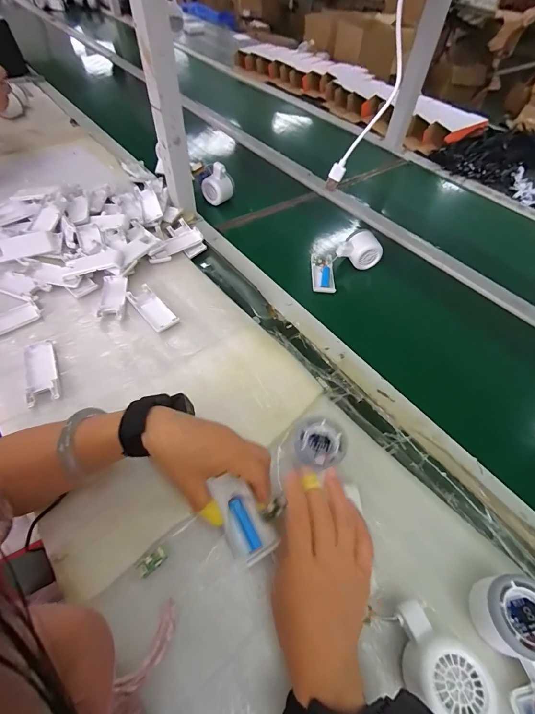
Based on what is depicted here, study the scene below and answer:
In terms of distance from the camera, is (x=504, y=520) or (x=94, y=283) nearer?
(x=504, y=520)

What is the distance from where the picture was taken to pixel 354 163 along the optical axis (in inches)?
41.36

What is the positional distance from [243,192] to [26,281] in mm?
563

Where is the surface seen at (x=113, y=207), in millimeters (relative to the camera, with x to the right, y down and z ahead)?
(-311, -302, 657)

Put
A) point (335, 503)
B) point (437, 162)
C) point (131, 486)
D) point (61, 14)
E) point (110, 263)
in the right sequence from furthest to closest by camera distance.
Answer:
1. point (61, 14)
2. point (437, 162)
3. point (110, 263)
4. point (131, 486)
5. point (335, 503)

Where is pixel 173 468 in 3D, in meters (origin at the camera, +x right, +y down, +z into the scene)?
(-0.088, 0.104, 0.303)

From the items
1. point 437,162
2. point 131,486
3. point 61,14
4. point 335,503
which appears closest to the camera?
point 335,503

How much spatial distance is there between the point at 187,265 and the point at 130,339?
0.617 ft

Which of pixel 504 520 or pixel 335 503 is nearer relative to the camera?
pixel 335 503

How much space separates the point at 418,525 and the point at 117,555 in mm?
326

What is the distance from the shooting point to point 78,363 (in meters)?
0.459

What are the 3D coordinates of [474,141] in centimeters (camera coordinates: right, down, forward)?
(59.1, -61.2, 92.8)

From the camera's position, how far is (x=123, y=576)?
319mm

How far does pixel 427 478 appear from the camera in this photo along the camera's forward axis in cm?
39.4

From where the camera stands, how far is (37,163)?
800 millimetres

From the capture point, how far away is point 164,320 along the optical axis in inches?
19.90

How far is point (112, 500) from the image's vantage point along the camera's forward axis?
1.149 ft

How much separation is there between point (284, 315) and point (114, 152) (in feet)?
2.355

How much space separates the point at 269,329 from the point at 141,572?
1.140ft

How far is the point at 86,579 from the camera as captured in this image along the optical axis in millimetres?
317

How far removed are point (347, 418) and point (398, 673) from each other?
24.3 cm

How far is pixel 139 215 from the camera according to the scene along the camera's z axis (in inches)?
26.27
